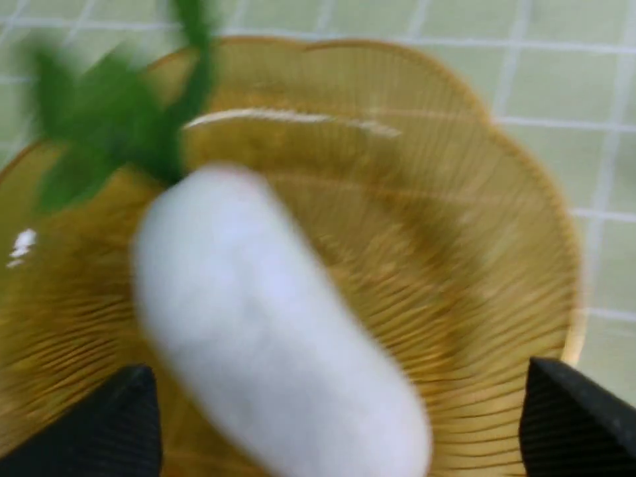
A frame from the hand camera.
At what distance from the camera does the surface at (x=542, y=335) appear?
It's about 20.8 centimetres away.
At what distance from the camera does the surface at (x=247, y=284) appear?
It's about 20.4 centimetres away.
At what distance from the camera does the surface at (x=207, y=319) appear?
It's about 20.1 centimetres away.
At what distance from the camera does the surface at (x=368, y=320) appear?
It's about 23.6 centimetres away.
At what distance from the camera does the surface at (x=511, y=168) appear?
It's about 22.5 centimetres away.
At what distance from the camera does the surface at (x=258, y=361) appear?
It's about 19.6 centimetres away.
